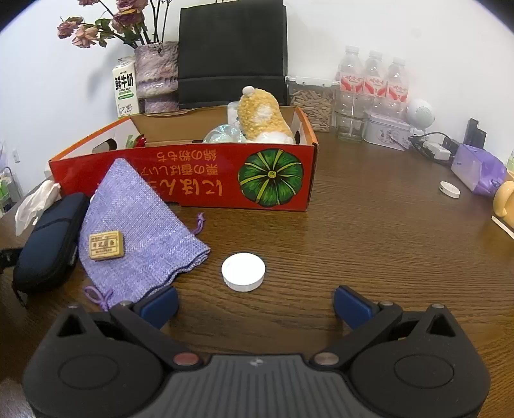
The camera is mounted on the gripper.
In a mirror-image copy of the picture, is the small tan block seen at column 106, row 245 farther right than the white cap seen at column 243, row 272?
yes
If I want a cropped picture showing the small tan block seen at column 106, row 245 without the white cap seen at column 243, row 272, should I cut from the left or right side?
right
